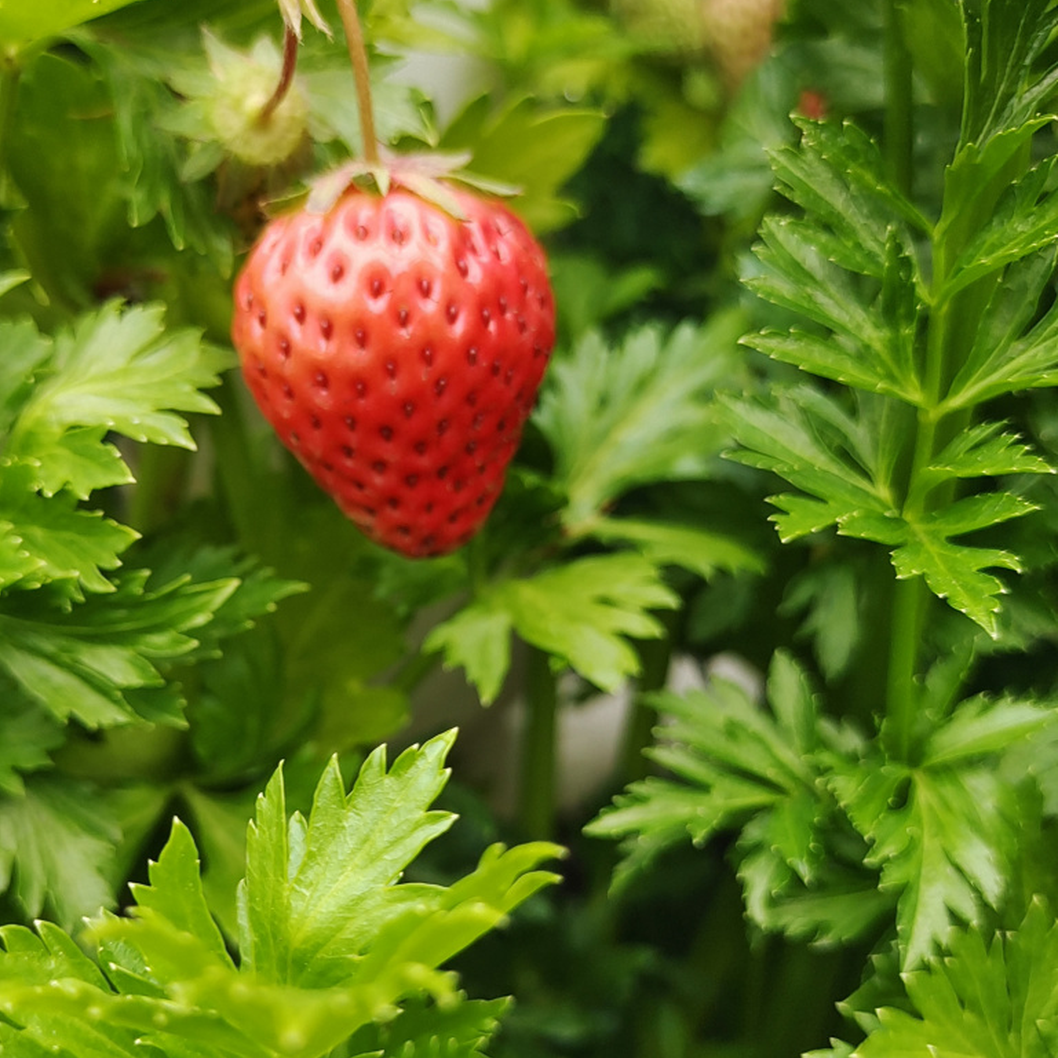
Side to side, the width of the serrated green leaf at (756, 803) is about 29 mm.
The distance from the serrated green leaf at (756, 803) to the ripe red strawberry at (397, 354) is 54 mm.
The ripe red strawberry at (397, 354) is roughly 29 mm across.
